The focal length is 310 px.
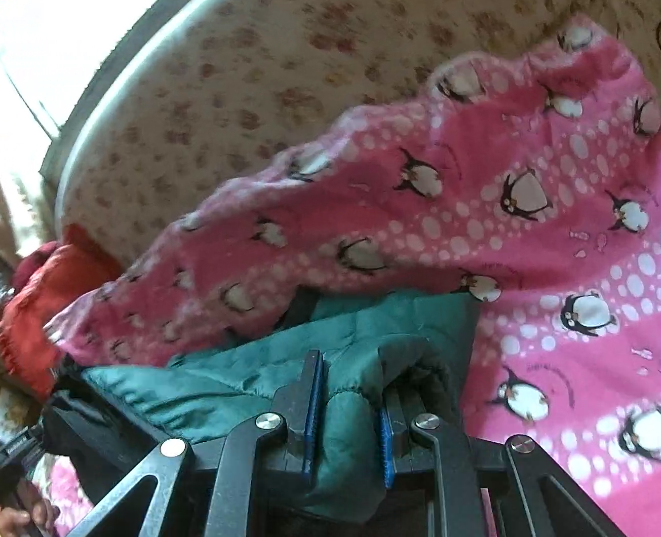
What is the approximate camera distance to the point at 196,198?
427 mm

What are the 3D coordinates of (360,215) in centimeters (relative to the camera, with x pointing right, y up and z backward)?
(3.2, 5.7, -33.2)

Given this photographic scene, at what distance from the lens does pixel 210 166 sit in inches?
15.74

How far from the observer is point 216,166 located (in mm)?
397

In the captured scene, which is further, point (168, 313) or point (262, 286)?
point (168, 313)

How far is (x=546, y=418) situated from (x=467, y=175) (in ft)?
0.769

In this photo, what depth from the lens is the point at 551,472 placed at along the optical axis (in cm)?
4.6

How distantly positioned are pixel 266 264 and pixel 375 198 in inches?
6.36

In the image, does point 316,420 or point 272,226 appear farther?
point 272,226

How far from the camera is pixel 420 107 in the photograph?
28.7cm

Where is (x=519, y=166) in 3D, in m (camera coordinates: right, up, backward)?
(0.187, 0.104, -0.259)

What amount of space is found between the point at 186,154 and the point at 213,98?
3.68 inches

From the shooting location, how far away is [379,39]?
11.35 inches

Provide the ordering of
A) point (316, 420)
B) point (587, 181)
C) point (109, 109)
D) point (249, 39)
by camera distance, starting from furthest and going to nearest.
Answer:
point (109, 109) → point (249, 39) → point (587, 181) → point (316, 420)

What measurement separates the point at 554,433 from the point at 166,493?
0.798ft

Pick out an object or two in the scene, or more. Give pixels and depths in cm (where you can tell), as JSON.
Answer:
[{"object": "red cushion", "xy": [43, 306]}, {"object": "pink penguin blanket", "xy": [590, 276], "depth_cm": 22.8}, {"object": "floral-print mattress", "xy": [261, 73], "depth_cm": 33.2}]

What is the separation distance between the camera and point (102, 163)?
46.7cm

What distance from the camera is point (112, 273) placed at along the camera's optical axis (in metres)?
0.589
